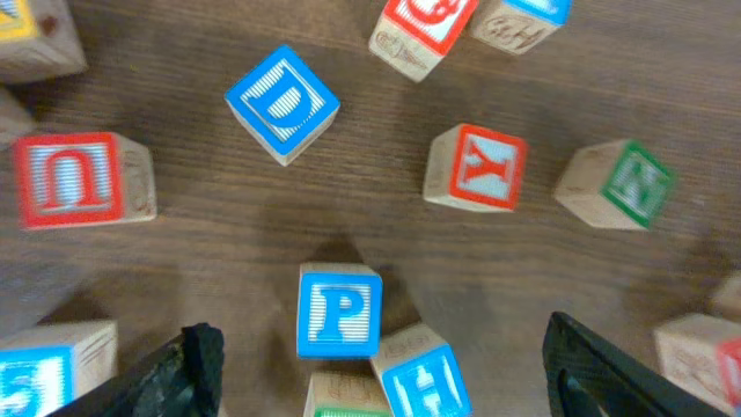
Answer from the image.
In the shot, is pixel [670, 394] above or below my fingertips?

In the shot, pixel [670, 394] is below the fingertips.

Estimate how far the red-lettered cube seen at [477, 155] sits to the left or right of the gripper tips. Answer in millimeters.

It's 43 mm right.

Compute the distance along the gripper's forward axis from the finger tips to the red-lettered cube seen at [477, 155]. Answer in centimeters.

Something like 7.5 cm.

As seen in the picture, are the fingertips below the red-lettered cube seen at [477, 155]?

Yes.

